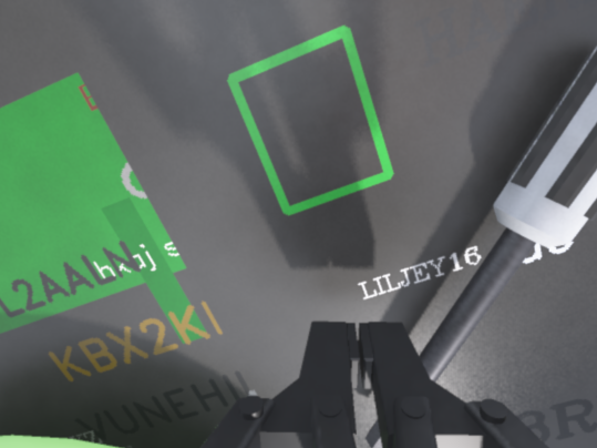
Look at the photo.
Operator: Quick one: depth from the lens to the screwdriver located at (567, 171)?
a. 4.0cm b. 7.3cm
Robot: b.
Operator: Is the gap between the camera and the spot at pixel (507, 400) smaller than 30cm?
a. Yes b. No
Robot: a.
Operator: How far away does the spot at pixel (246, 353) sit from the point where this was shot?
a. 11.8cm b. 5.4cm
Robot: a.
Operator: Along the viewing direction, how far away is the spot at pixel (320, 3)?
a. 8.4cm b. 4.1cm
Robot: a.
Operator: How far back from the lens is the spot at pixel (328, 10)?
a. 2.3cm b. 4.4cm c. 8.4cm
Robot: c.
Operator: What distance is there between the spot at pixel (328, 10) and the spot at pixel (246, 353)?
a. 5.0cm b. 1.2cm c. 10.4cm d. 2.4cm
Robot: c.
